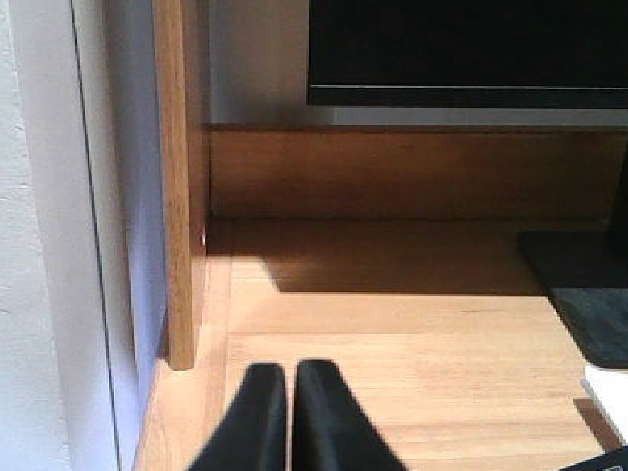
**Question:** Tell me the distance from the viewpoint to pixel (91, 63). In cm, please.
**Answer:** The camera is 48.6 cm from pixel (91, 63).

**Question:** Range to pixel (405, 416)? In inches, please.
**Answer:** Estimated at 17.3 in.

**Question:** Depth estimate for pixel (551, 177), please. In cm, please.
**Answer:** Depth: 66.9 cm.

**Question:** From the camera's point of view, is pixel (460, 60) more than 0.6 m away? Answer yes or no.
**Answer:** no

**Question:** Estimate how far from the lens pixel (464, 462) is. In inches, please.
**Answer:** Somewhere near 16.0 in.

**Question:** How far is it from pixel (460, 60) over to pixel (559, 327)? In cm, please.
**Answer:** Best guess: 20.3 cm.

